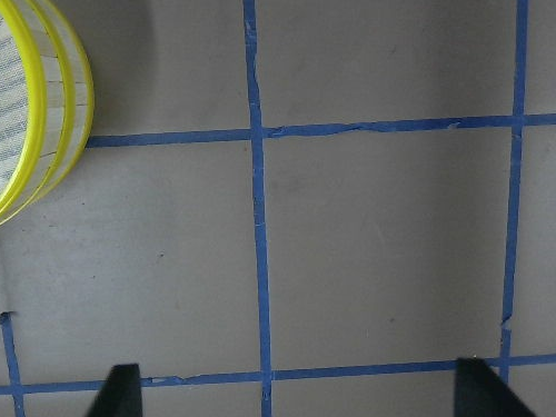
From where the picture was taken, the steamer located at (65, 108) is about 0.365 m away.
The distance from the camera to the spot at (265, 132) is 0.456 m.
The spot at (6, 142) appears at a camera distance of 0.360 m.
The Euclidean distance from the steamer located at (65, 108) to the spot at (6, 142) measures 0.048 m.
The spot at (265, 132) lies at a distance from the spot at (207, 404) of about 0.274 m.
